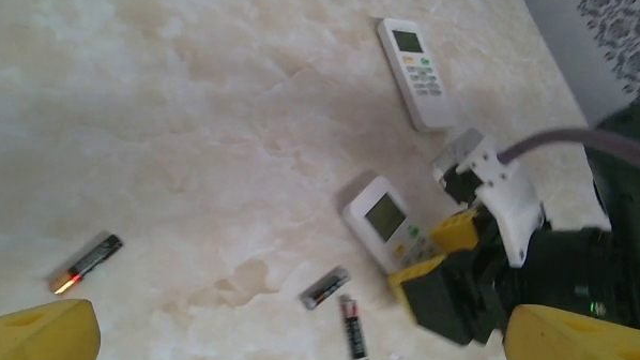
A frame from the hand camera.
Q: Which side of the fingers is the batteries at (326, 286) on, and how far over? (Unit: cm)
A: 1.8 cm to the right
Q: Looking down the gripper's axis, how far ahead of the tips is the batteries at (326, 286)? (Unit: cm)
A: ~16.6 cm
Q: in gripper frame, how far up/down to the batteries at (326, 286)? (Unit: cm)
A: 13.6 cm down
